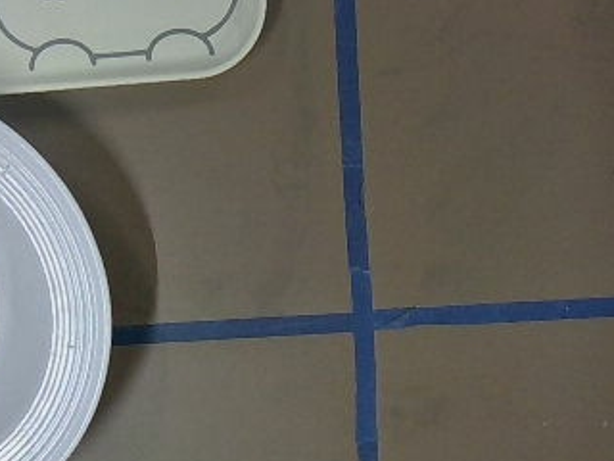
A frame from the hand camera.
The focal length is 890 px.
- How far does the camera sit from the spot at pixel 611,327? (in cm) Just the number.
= 43.9
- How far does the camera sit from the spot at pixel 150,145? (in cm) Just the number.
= 42.9
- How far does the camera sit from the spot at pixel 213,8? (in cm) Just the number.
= 41.7
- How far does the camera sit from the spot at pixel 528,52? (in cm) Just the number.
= 42.1
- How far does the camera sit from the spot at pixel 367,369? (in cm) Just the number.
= 44.4
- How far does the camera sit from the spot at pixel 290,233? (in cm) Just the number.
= 43.4
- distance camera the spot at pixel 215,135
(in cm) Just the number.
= 42.8
